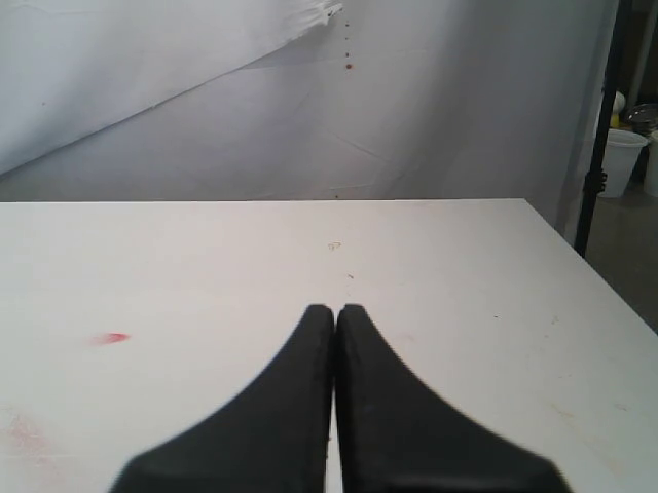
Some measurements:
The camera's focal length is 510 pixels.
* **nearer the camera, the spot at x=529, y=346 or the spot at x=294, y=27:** spot at x=529, y=346
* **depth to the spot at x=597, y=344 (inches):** 17.5
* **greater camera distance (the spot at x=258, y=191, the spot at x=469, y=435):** spot at x=258, y=191
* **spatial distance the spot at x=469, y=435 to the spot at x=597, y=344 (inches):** 17.5
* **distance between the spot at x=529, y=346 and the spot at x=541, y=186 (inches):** 26.7
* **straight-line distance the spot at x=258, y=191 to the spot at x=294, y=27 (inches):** 12.5
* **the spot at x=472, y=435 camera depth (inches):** 2.5
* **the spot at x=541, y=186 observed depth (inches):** 40.9
